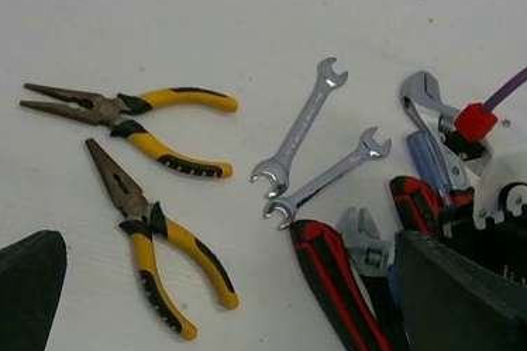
What is the remaining forward travel for the fingers to reach the pliers seen at (88, 107), in inches? No need to be exact.
=> The fingertips would draw even with the pliers seen at (88, 107) after a forward move of 9 inches.
Quick one: lateral offset from the jaws to the pliers seen at (88, 107), in inches? No need to be exact.
=> With respect to the gripper tips, the lateral displacement of the pliers seen at (88, 107) is 5 inches to the left.
